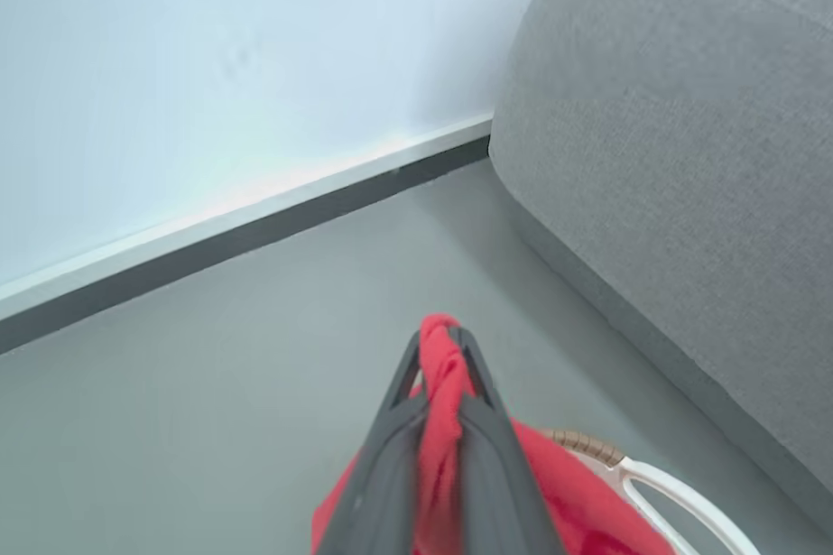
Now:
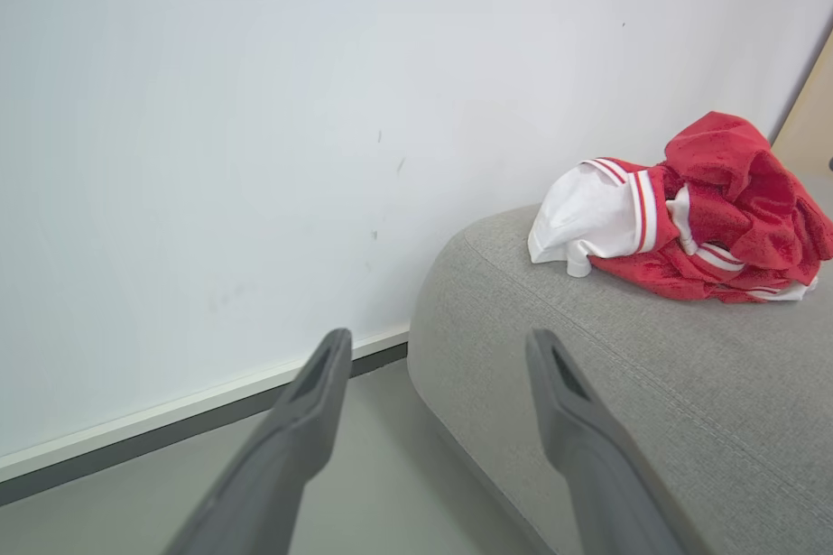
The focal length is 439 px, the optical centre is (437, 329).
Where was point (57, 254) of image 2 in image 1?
out of view
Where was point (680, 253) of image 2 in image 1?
out of view
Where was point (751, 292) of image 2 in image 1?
out of view
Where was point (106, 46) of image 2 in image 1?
out of view
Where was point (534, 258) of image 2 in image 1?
out of view
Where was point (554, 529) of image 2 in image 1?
[720, 349]
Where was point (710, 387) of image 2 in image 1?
out of view
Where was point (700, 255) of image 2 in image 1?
out of view
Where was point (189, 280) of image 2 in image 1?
[189, 16]
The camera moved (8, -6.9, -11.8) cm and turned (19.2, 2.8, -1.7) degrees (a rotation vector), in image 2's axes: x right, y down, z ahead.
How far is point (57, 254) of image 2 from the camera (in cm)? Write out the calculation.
Match in image 1: out of view, so can't triangulate
Estimated depth: about 39.1 cm
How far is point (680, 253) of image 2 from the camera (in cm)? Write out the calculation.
Match in image 1: out of view, so can't triangulate
Estimated depth: about 38.3 cm
